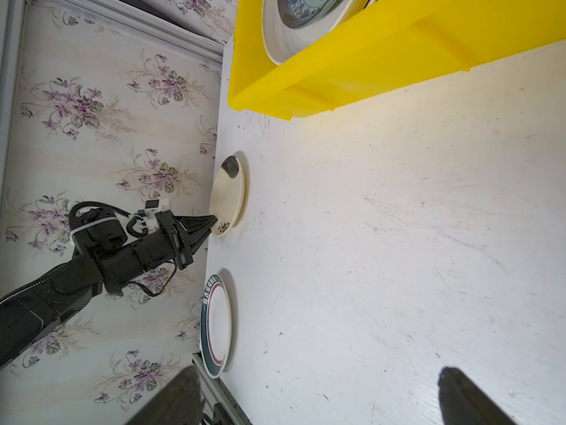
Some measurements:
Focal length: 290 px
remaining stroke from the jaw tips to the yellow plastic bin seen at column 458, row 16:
0.110 meters
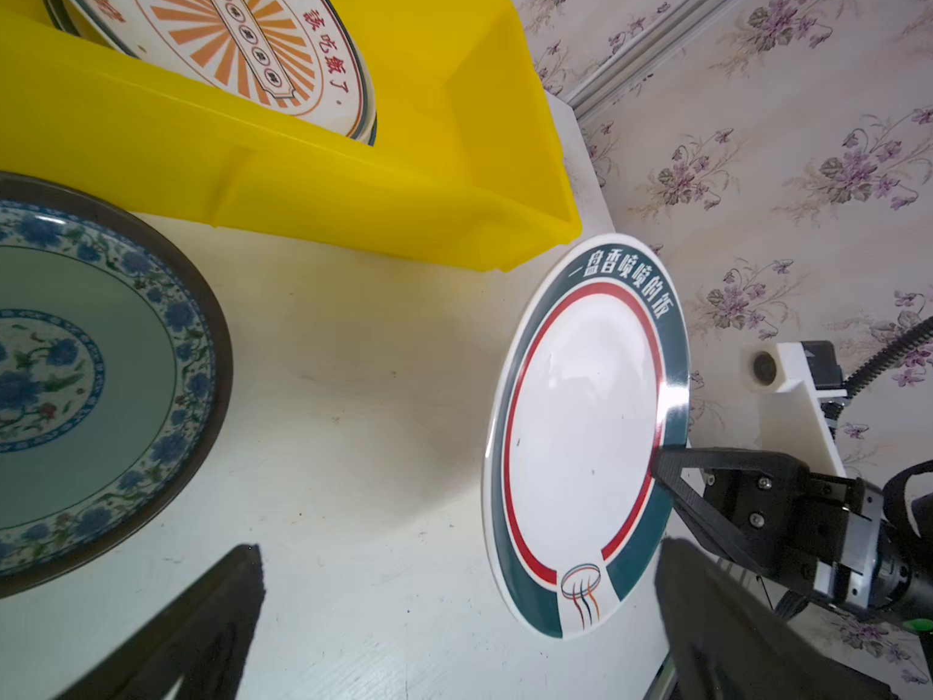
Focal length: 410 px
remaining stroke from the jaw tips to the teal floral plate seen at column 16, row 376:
0.077 meters
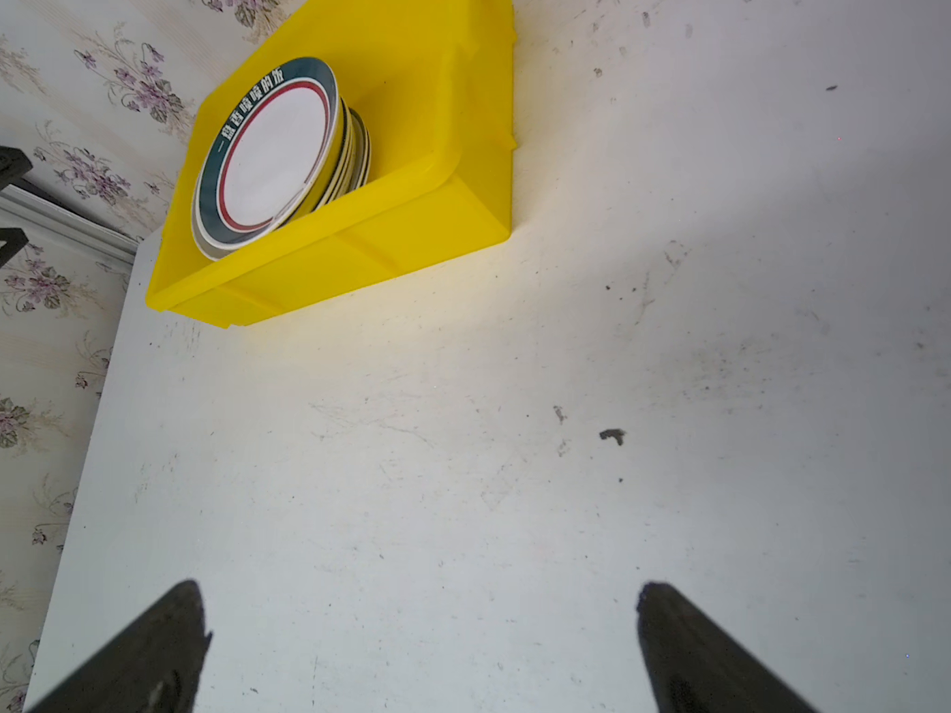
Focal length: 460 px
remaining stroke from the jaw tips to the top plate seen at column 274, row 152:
0.406 meters
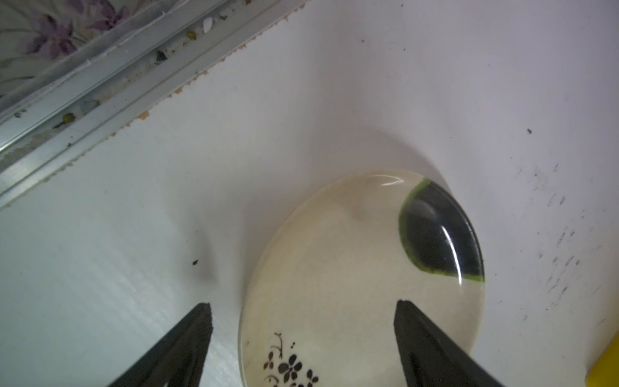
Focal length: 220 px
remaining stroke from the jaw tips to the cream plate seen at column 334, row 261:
0.034 meters
